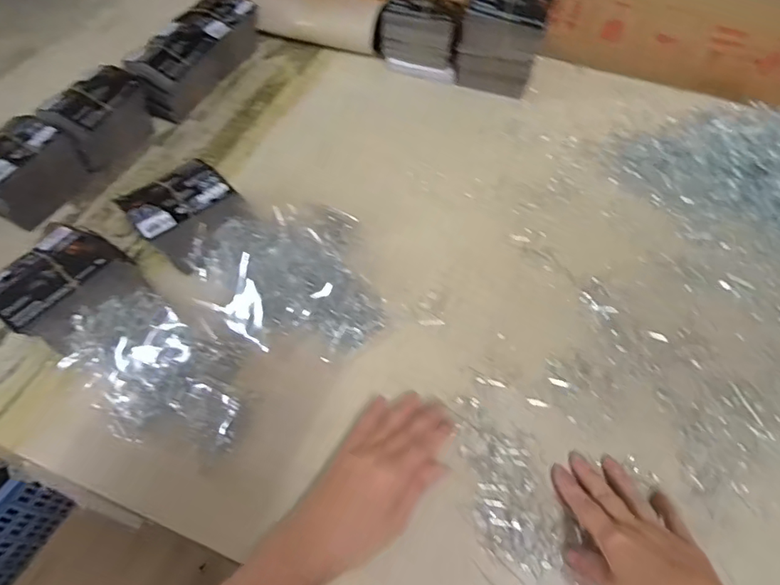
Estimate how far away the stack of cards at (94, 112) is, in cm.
62.8
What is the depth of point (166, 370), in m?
0.45
